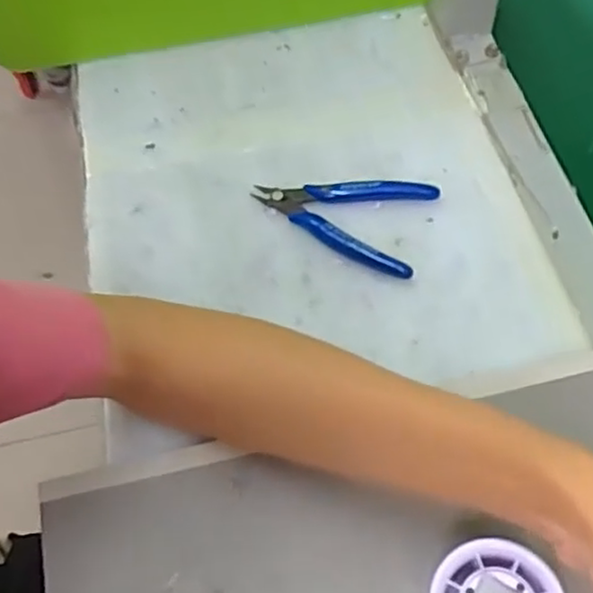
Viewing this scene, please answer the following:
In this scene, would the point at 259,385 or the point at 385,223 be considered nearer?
the point at 259,385

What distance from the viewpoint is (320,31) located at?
1.948 feet

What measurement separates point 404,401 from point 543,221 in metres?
0.23

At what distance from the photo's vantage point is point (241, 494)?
1.286ft

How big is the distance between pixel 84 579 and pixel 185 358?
0.14 metres

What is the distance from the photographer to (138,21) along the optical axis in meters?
0.83

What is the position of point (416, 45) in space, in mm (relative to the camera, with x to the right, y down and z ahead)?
(98, -206, 581)

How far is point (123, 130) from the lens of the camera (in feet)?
1.77

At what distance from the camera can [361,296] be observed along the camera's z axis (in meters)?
0.45

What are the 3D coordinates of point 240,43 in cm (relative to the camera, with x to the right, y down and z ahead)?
(-4.7, -21.1, 59.1)

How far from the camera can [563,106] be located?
2.586 feet

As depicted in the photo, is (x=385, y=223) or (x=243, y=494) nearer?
(x=243, y=494)

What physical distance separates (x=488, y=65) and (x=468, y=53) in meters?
0.02

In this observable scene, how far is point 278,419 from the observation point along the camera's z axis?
0.34 metres

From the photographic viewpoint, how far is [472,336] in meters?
0.43

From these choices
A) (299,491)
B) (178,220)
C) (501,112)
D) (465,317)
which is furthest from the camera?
(501,112)

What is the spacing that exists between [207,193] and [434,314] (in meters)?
0.18

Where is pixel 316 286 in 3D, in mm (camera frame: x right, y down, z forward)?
(13, -7, 461)

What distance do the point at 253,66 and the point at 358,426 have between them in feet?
1.19

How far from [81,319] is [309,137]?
24.7cm

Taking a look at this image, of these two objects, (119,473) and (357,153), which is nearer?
(119,473)

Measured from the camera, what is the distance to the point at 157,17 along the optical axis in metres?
0.82

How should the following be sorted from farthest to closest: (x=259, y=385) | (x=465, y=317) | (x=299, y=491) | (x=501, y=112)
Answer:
(x=501, y=112) > (x=465, y=317) > (x=299, y=491) > (x=259, y=385)
